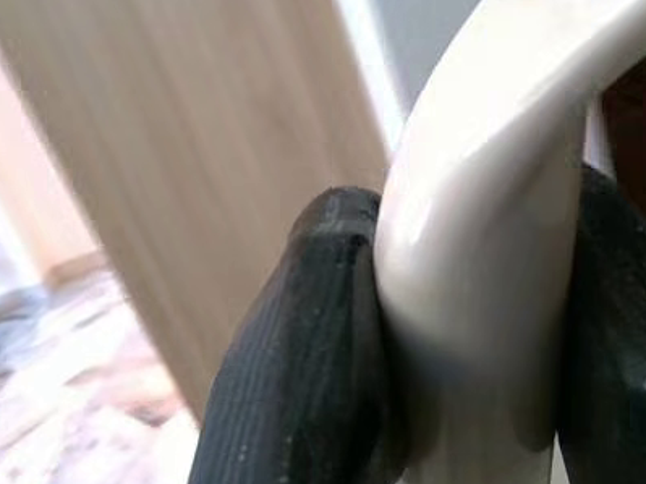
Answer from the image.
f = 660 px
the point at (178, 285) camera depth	1.059 m.
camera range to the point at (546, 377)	0.068 m.
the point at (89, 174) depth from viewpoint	0.980 m.
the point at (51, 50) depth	0.926 m.
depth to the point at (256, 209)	1.011 m.
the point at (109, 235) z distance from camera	1.018 m.
